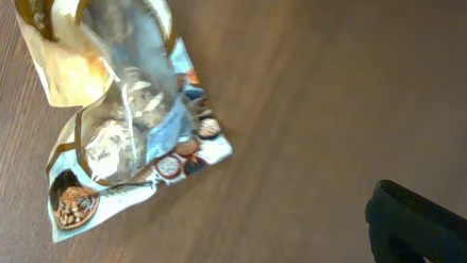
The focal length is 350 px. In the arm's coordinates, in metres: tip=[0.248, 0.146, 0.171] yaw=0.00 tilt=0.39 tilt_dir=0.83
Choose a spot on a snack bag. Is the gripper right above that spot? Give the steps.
Snack bag: at (143, 137)
Going straight down, the gripper lands at: (136, 97)
Gap right in the picture ≈ 0.003 m
Gap up in the picture ≈ -0.027 m
Picture right, in the arm's axes = (cos(yaw), sin(yaw)) = (cos(0.00), sin(0.00)) = (1.000, 0.000)
Picture up, in the arm's axes = (-sin(yaw), cos(yaw)) = (0.000, 1.000)
Move = gap right · picture right + gap up · picture up = 0.003 · (1.000, 0.000) + (-0.027) · (0.000, 1.000) = (0.003, -0.027) m
New position = tip + move = (0.248, 0.146) + (0.003, -0.027) = (0.251, 0.119) m
Distance to move = √(0.003² + (-0.027)²) = 0.027 m
Lined up (within 0.02 m)? 0.027 ≥ 0.02, so no
